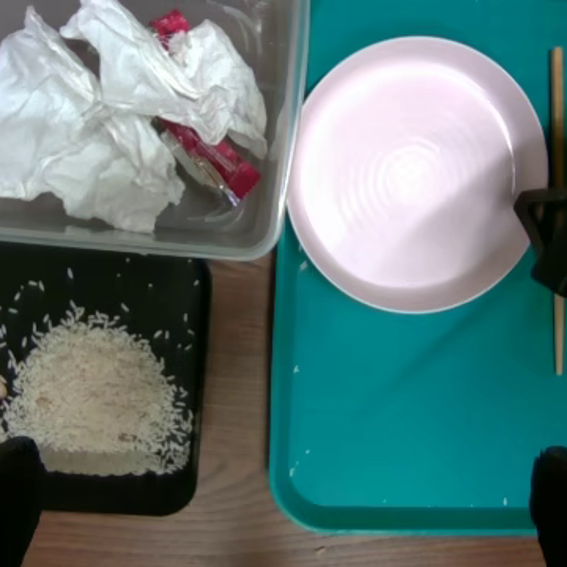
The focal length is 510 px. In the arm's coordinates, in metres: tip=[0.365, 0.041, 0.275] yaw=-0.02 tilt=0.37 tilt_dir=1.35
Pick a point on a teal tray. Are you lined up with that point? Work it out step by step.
Teal tray: pixel (422, 402)
Where the gripper would land: (258, 296)
Gap right in the picture ≈ 0.127 m
Gap up in the picture ≈ -0.081 m
Picture right, in the arm's axes = (cos(yaw), sin(yaw)) = (cos(-0.02), sin(-0.02)) = (1.000, -0.020)
Picture up, in the arm's axes = (-sin(yaw), cos(yaw)) = (0.020, 1.000)
Move = gap right × picture right + gap up × picture up = 0.127 × (1.000, -0.020) + (-0.081) × (0.020, 1.000) = (0.125, -0.084) m
New position = tip + move = (0.365, 0.041) + (0.125, -0.084) = (0.490, -0.043) m
Distance to move = √(0.125² + (-0.084)²) = 0.151 m
Lined up (within 0.02 m)? 0.151 ≥ 0.02, so no
